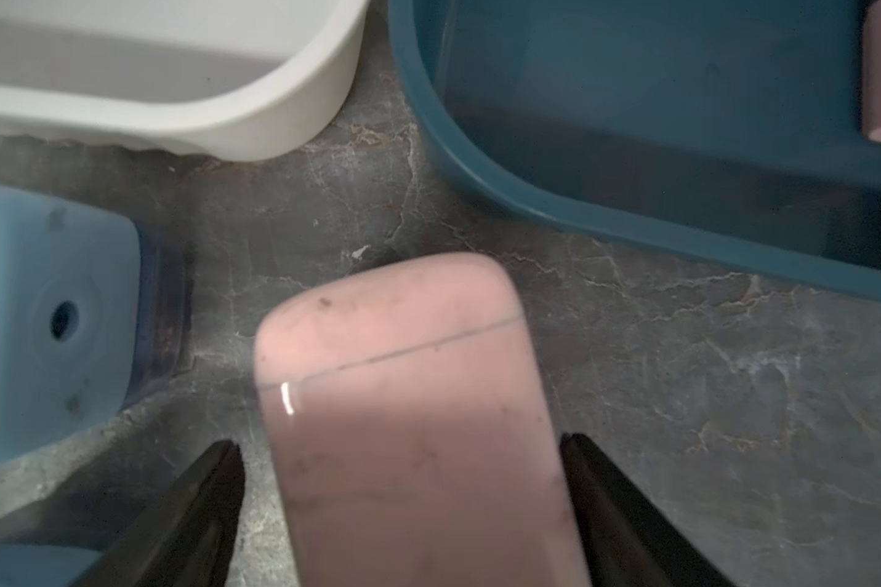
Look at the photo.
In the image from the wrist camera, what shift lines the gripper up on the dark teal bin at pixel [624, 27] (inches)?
Right by 3.6 inches and up by 3.3 inches

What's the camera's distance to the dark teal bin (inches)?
Approx. 6.5 inches

